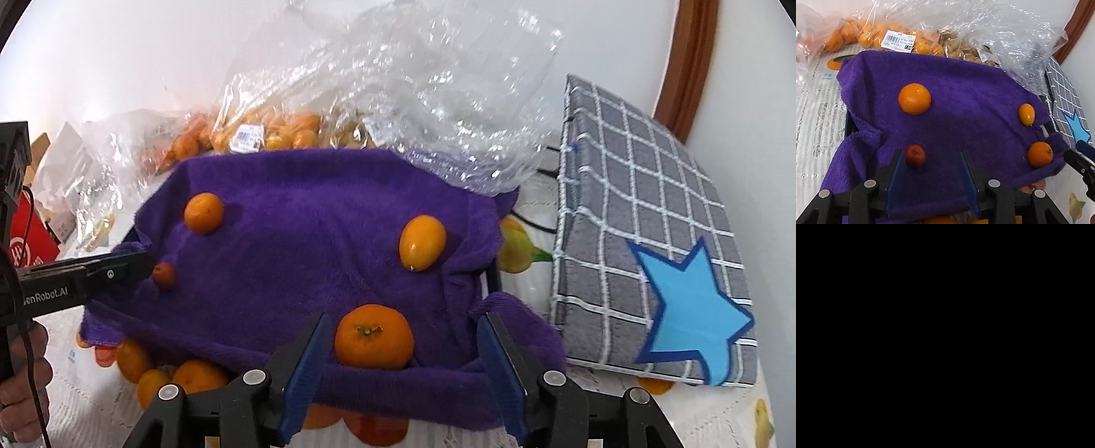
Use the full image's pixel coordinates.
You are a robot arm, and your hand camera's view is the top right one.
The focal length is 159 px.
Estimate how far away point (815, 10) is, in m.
0.232
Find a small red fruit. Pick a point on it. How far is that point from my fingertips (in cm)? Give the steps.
Where the fingertips would meet: pixel (931, 154), depth ~ 13.1 cm
Small red fruit: pixel (915, 155), depth ~ 14.9 cm
Ahead = object depth - fingertip depth = 14.9 - 13.1 = 1.8 cm
Right of the fingertips ~ -1.5 cm
Down from the fingertips ~ 0.6 cm
Distance = sqrt(ahead**2 + right**2 + down**2) = sqrt(1.8**2 + (-1.5)**2 + 0.6**2) = 2.4 cm
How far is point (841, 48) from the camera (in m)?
0.246
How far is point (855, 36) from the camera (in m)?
0.254
